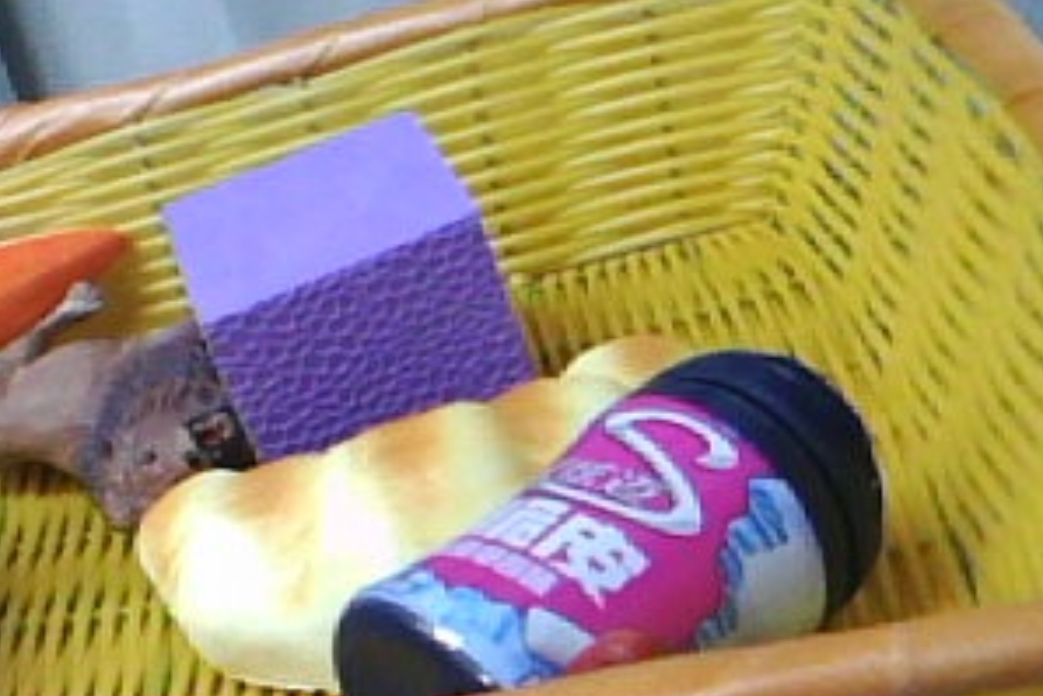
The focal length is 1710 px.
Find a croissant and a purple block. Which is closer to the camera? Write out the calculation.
Croissant: at (260, 554), depth: about 30.0 cm
Purple block: at (351, 306), depth: about 33.1 cm
Comparison: 30.0 < 33.1
Closer to the camera: croissant
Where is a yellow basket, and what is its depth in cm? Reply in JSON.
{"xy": [764, 131], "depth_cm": 41.2}
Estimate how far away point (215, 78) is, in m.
0.434
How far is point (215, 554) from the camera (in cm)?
30.7
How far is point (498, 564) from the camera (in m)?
0.241
